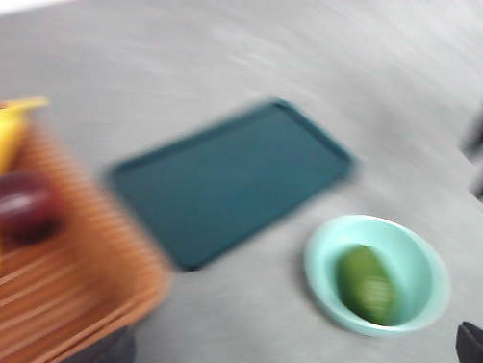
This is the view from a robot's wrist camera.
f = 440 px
right of the claw: the avocado seen at [365, 283]? Answer in JSON. -> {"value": true}
How far away along the pointing direction is the bowl seen at [315, 260] from the gripper fingertips (inches)? Answer in JSON. -> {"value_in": 11}
Which way should I jog the tool to line it up with the bowl seen at [315, 260], left or right? Answer in JSON. -> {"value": "right"}
